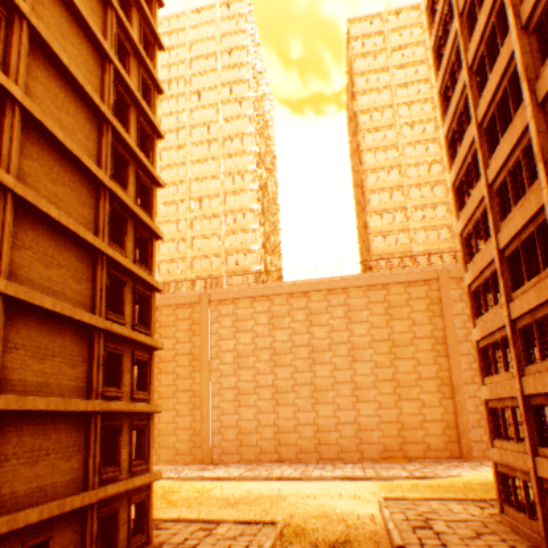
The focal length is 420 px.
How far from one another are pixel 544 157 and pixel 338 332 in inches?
1213

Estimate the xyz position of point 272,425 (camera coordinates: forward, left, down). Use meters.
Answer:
(41.63, 0.20, 15.71)

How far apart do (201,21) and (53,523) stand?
7709cm

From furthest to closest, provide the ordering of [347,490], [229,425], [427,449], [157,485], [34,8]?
[229,425]
[427,449]
[157,485]
[347,490]
[34,8]

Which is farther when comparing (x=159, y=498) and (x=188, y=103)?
(x=188, y=103)

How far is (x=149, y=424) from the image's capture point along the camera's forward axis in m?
18.9

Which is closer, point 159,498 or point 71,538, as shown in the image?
point 71,538

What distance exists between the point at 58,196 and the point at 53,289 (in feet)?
11.2

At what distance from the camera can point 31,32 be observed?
1444cm

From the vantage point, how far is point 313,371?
4279cm

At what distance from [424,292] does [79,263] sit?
36.1 meters

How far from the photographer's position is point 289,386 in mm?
42667

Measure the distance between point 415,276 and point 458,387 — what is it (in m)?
11.6

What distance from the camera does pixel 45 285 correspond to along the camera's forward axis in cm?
1329

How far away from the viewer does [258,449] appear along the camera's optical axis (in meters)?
41.0

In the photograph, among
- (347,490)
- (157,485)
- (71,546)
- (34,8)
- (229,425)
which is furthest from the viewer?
(229,425)

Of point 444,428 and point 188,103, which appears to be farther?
point 188,103

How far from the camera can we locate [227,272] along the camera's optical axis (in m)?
57.9

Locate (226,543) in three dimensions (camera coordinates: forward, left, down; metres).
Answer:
(18.23, 2.24, 12.69)

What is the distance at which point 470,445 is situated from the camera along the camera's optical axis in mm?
38138

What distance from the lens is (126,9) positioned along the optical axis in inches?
921

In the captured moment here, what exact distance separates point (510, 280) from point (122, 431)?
56.2 ft

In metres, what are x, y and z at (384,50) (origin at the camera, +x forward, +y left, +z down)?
(64.95, -15.12, -30.41)
